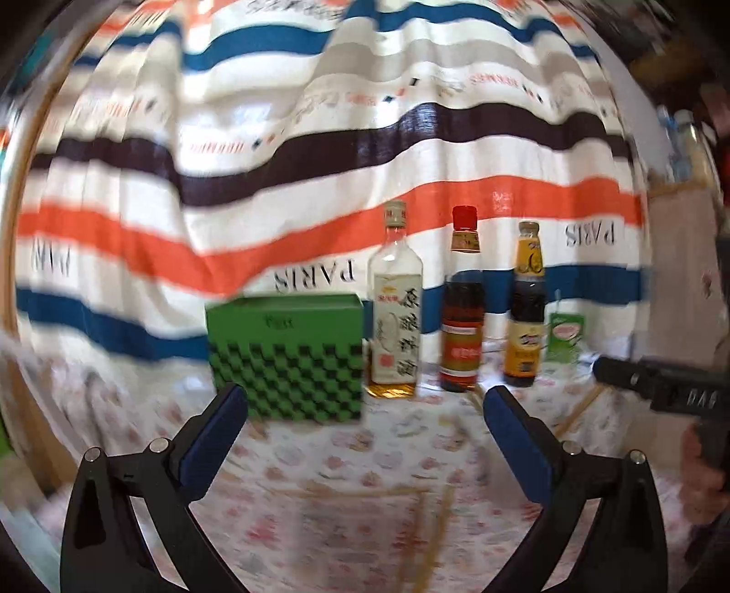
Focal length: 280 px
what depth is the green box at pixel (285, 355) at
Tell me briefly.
About 11.0 inches from the camera.
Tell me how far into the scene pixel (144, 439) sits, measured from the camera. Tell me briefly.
About 11.8 inches.
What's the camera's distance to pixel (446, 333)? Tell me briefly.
Roughly 14.5 inches from the viewpoint.
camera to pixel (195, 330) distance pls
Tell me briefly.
Roughly 13.2 inches.
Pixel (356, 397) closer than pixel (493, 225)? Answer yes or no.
Yes
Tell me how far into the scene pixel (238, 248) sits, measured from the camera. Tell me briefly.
The camera is 13.0 inches from pixel (238, 248).
